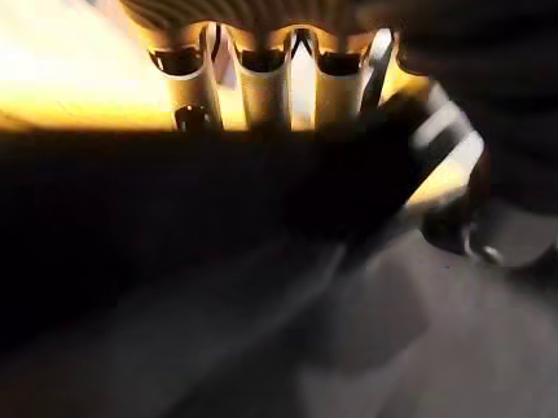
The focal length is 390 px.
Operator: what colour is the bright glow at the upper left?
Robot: yellow and white
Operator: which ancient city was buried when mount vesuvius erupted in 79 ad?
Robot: the roman city of pompeii was buried by the eruption.
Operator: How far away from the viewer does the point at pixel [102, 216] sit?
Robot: roughly 4.4 inches
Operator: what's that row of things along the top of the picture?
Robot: it's a row of rounded, tube-like shapes with dark openings, lit by a yellowish glow.
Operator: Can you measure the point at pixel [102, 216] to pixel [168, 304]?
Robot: roughly 1.3 inches
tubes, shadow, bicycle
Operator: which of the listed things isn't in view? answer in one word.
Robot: bicycle
